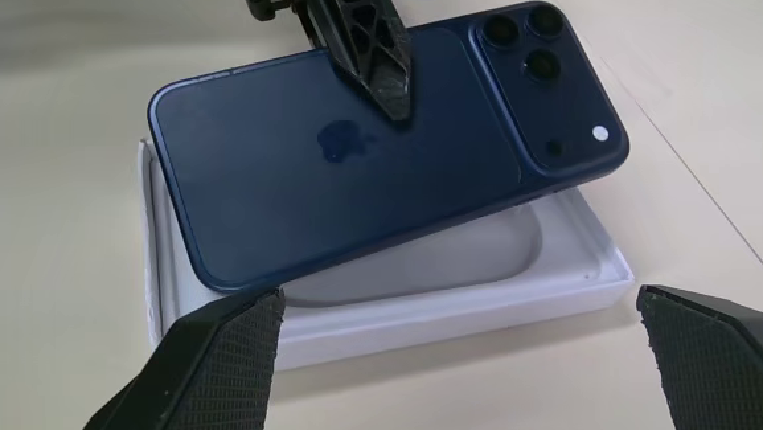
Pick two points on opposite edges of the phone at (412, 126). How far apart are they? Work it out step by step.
True span ~ 14.7 cm
Edges: (173, 200), (593, 72)
Span in pixels = sqrt((593 - 173)**2 + (200 - 72)**2) = 439 px
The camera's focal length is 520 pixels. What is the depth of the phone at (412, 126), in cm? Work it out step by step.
Depth = focal length * true span / span in pixels = 520 * 14.7 / 439 = 17.4 cm
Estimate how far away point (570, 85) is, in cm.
18.2
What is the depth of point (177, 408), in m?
0.06
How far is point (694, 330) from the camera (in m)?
0.08
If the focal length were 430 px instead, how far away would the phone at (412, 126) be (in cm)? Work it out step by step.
Depth = focal length * true span / span in pixels = 430 * 14.7 / 439 = 14.4 cm
